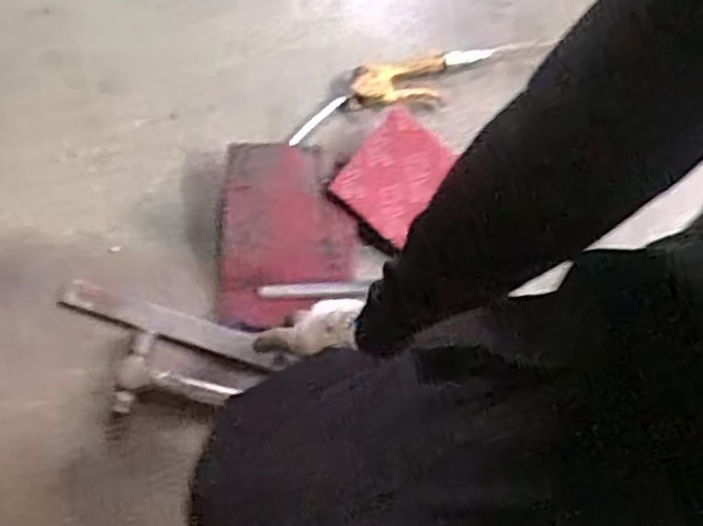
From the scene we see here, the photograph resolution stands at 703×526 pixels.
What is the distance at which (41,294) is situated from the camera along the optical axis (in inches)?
30.99

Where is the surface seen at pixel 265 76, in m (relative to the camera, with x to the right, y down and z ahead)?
(-0.111, -0.235, 0.919)

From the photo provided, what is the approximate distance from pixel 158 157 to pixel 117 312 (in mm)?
198

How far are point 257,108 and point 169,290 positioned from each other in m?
0.254

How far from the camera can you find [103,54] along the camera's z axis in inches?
35.36

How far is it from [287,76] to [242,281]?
28.1 cm

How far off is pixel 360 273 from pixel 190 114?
291 mm

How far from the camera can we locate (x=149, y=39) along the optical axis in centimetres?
92.0

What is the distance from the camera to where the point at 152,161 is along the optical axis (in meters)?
0.870

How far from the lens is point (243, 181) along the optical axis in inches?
32.85

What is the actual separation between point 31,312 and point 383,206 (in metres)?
0.405

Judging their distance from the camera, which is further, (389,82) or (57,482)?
(389,82)

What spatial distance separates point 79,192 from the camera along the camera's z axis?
845 mm

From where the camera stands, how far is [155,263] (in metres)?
0.815

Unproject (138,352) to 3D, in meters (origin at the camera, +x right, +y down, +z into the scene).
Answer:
(-0.224, 0.093, 0.756)

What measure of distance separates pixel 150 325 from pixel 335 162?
0.931 feet

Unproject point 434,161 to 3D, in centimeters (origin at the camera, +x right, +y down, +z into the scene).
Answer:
(9.3, -12.0, 88.0)

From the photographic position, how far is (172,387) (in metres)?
0.754

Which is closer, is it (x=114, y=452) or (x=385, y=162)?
(x=114, y=452)

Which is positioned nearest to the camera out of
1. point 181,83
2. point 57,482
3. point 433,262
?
point 433,262

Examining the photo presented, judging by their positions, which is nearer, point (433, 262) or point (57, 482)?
point (433, 262)

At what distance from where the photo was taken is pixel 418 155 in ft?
2.866

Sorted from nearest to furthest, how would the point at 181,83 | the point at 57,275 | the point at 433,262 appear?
1. the point at 433,262
2. the point at 57,275
3. the point at 181,83
